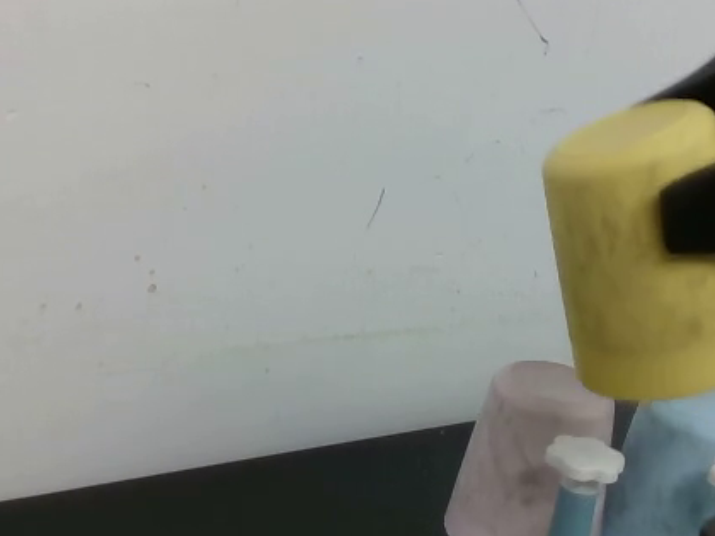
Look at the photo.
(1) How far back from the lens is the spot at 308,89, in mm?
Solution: It's 630 millimeters away.
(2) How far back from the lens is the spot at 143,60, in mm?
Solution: It's 576 millimeters away.
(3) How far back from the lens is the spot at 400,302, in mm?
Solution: It's 726 millimeters away.
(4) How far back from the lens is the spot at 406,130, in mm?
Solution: It's 674 millimeters away.
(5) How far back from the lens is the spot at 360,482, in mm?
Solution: It's 710 millimeters away.
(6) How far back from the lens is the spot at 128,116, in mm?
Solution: It's 583 millimeters away.
